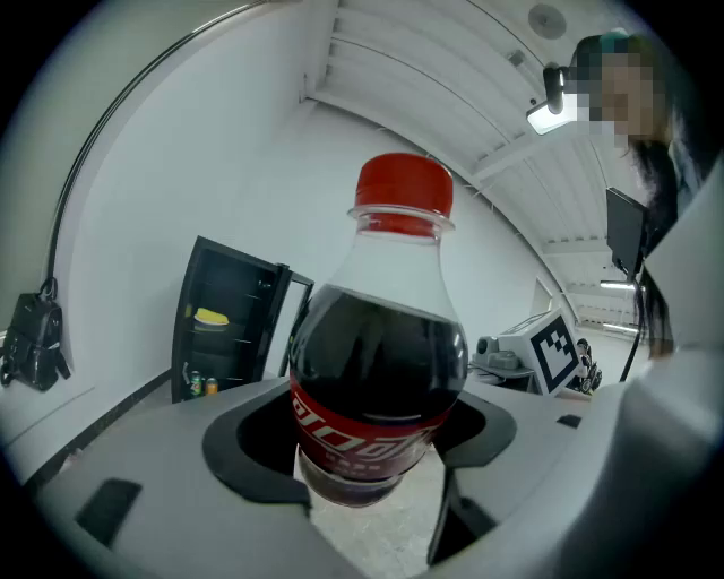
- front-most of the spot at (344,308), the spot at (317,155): the spot at (344,308)
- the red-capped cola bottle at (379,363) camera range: 0.073 meters
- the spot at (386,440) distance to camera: 0.074 meters
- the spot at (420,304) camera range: 0.082 meters
